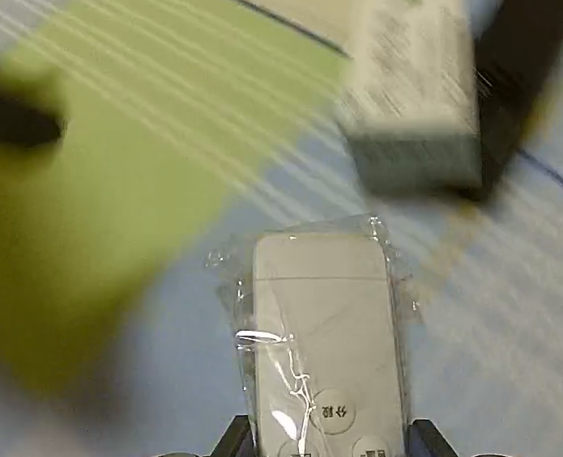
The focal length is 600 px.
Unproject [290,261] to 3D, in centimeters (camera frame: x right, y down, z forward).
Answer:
(0.2, 0.8, 14.1)

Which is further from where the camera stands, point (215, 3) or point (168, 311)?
point (215, 3)

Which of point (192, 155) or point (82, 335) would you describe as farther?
point (192, 155)

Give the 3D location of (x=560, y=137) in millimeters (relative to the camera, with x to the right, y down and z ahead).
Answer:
(99, -35, 201)

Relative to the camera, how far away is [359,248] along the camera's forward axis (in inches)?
5.56

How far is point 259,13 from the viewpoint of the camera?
239 millimetres

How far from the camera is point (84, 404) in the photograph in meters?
0.168

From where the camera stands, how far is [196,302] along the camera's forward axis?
0.594 ft

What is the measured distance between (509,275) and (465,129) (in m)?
0.049

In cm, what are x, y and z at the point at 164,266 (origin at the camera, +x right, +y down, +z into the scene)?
(-3.7, 1.1, 18.8)

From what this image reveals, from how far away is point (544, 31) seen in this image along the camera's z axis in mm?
212

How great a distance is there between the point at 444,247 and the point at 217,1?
0.466 ft

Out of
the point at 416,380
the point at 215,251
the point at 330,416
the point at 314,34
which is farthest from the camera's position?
the point at 314,34

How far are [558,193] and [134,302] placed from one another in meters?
0.143

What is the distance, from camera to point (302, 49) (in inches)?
8.93

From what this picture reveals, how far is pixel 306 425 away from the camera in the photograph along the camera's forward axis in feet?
0.403

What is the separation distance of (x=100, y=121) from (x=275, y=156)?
0.069 meters

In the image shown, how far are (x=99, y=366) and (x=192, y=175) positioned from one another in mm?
70

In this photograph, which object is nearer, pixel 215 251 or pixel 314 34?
pixel 215 251

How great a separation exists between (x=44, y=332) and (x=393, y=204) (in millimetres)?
118

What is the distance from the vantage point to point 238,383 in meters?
0.168

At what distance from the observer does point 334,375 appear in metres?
0.127

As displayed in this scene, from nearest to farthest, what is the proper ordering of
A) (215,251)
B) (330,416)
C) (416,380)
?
(330,416), (416,380), (215,251)
